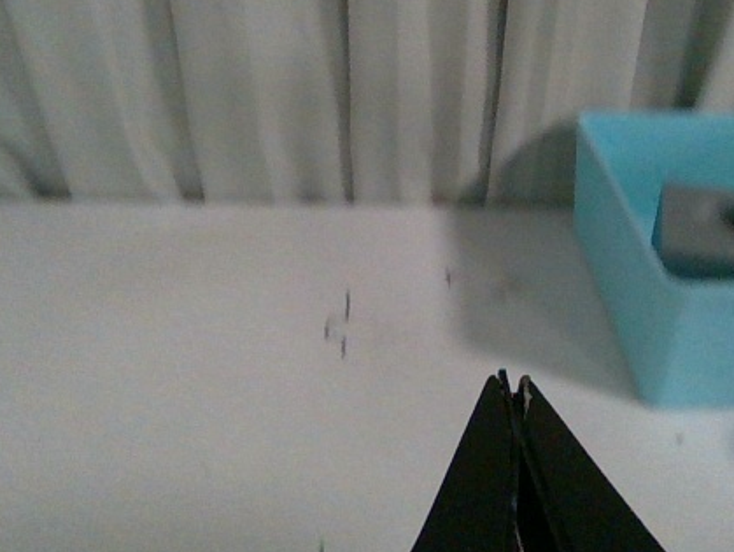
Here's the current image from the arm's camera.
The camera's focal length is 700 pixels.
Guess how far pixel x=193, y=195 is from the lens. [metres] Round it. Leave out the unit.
0.65

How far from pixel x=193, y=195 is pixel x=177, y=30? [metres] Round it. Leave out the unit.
0.16

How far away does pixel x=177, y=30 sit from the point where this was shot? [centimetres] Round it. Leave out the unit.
54

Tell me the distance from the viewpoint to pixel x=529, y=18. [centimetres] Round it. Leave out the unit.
50

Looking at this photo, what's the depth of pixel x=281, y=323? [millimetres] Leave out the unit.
516

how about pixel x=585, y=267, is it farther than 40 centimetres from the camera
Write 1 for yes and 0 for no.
1

